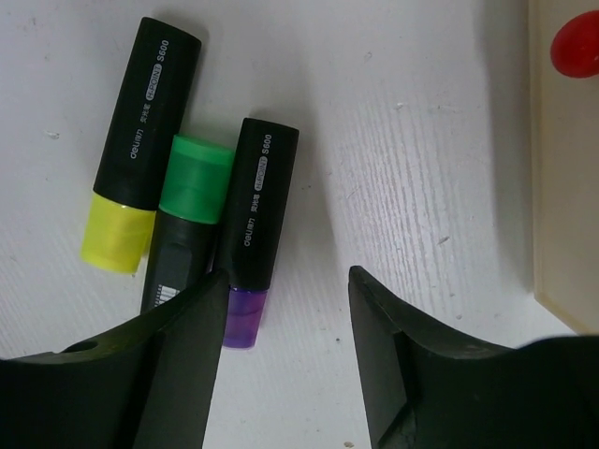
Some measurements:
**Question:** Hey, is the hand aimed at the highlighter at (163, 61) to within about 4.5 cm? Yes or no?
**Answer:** No

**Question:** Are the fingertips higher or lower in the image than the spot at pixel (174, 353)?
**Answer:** Higher

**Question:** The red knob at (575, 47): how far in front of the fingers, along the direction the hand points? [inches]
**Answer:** Approximately 1.3 in

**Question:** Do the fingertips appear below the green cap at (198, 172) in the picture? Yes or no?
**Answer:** Yes

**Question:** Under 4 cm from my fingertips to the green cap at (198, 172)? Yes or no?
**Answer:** No

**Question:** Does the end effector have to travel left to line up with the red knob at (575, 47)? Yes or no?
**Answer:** No

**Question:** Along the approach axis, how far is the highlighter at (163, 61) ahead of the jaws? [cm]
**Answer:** Approximately 5.8 cm

